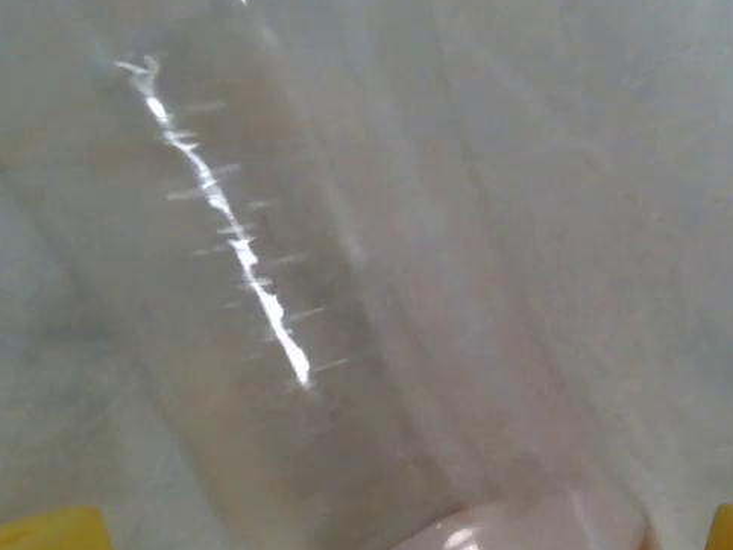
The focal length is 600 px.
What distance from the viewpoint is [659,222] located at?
0.15 metres

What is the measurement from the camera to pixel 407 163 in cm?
12.6

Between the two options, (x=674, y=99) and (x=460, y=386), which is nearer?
(x=460, y=386)

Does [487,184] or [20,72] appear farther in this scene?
[487,184]

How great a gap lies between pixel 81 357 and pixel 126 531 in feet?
0.10

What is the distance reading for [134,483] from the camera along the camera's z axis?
105mm

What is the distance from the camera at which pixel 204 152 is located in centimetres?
11.3

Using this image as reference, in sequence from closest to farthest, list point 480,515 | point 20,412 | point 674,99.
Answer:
point 20,412
point 480,515
point 674,99

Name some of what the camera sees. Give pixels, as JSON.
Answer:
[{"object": "clear bottle", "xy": [381, 325]}]

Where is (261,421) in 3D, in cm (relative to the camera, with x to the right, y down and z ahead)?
(-2.0, 2.8, 11.3)

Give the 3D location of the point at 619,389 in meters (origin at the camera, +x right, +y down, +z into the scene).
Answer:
(0.062, 0.028, 0.141)

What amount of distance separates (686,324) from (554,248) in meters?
0.04

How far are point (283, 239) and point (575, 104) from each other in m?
0.08

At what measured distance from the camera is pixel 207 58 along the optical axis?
4.49 inches

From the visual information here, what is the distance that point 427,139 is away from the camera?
128 mm

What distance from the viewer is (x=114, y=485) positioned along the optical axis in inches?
4.10

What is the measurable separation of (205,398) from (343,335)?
0.03 meters

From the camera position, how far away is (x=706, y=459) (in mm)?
149
